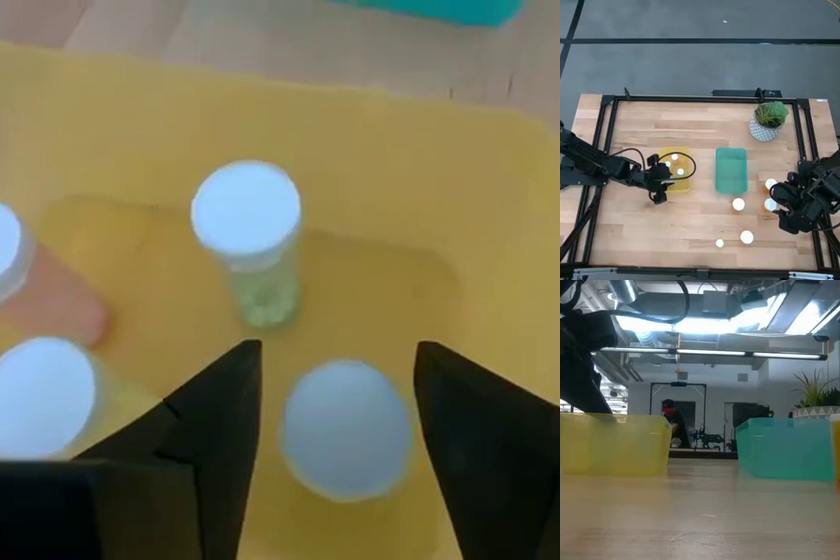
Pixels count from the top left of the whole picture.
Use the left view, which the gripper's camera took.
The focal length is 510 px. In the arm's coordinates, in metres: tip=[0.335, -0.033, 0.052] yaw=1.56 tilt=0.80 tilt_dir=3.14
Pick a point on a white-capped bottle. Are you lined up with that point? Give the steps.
White-capped bottle: pixel (344, 430)
Spot straight below the gripper: (338, 373)
Gap right in the image ~ -0.001 m
Gap up in the image ~ -0.014 m
Image right, in the arm's axes = (cos(yaw), sin(yaw)) = (cos(1.56), sin(1.56)) = (0.011, 1.000)
Image up, in the arm's axes = (-sin(yaw), cos(yaw)) = (-1.000, 0.011)
Move = gap right * image right + gap up * image up = -0.001 * (0.011, 1.000) + (-0.014) * (-1.000, 0.011) = (0.014, -0.001) m
New position = tip + move = (0.335, -0.033) + (0.014, -0.001) = (0.349, -0.034) m
Length of the move = sqrt(0.014**2 + (-0.001)**2) = 0.014 m
Lined up (within 0.02 m)? 0.014 < 0.02, so yes
